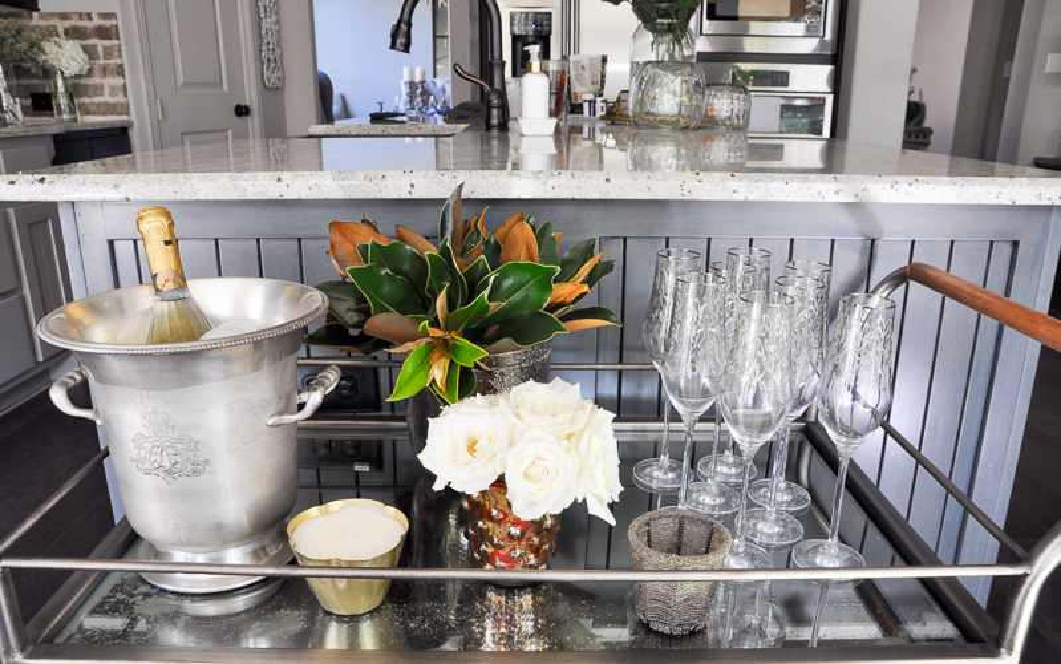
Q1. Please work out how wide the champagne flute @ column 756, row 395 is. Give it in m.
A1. 0.060 meters

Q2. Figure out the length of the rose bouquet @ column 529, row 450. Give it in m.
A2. 0.152 meters

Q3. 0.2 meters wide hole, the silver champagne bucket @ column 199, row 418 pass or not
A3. No

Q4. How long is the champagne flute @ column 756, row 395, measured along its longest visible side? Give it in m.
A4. 0.248 meters

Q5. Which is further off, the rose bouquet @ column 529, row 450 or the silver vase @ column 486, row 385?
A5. The silver vase

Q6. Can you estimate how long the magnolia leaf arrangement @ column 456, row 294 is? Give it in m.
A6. 0.256 meters

